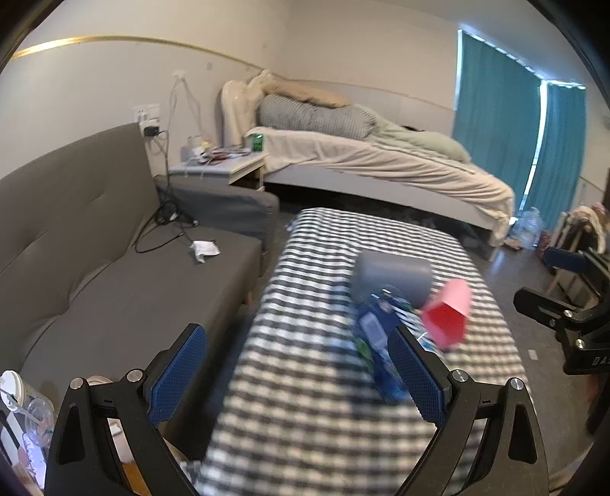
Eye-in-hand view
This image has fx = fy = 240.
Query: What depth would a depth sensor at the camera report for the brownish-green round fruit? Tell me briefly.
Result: I can't tell, because I don't see any brownish-green round fruit.
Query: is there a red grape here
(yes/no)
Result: No
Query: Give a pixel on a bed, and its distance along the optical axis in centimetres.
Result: 381,164, 127.6 cm
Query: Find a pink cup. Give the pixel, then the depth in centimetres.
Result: 448,317, 22.4 cm
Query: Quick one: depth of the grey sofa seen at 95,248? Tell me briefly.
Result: Somewhere near 56.0 cm.
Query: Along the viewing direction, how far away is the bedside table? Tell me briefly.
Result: I'd estimate 97.9 cm.
